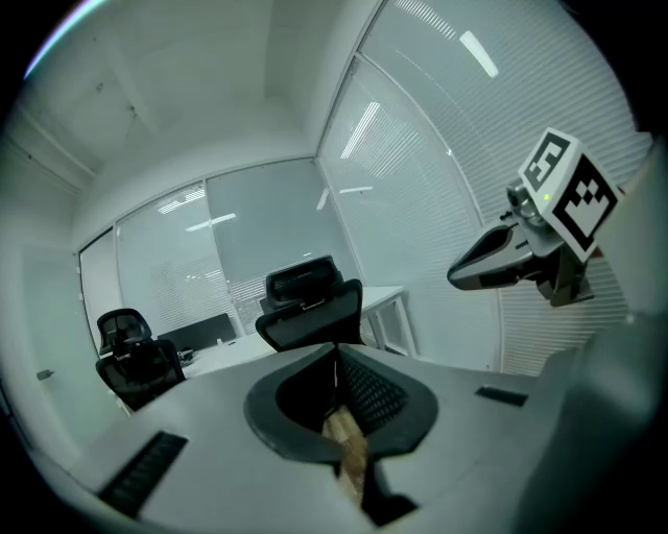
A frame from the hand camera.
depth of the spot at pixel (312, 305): 0.640 m.
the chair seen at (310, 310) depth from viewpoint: 0.660 m.
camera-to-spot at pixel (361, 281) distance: 1.653 m.
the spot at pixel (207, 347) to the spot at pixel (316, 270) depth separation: 0.461 m.
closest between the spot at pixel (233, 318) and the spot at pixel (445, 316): The spot at pixel (445, 316).
